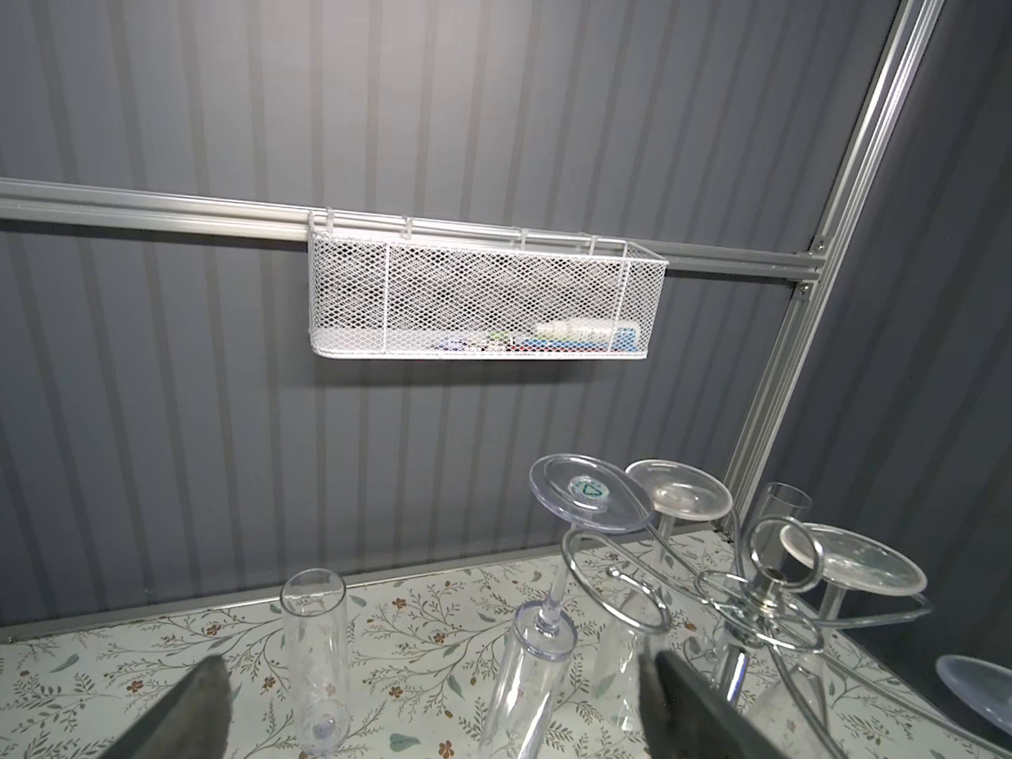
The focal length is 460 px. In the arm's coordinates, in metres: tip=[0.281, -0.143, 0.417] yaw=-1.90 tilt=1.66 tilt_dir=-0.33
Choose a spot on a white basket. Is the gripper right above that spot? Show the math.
White basket: pixel (457, 294)
Spot straight below the gripper: below the image
Error right in the image ≈ 0.027 m
Error up in the image ≈ 0.401 m
Image right, in the arm's axes = (cos(yaw), sin(yaw)) = (cos(-1.90), sin(-1.90)) = (-0.323, -0.946)
Image up, in the arm's axes = (-sin(yaw), cos(yaw)) = (0.946, -0.323)
Move = error right · image right + error up · image up = 0.027 · (-0.323, -0.946) + 0.401 · (0.946, -0.323) = (0.371, -0.155) m
New position = tip + move = (0.281, -0.143) + (0.371, -0.155) = (0.652, -0.298) m
Distance to move = √(0.371² + (-0.155)²) = 0.402 m
Lined up (within 0.02 m)? 0.402 ≥ 0.02, so no
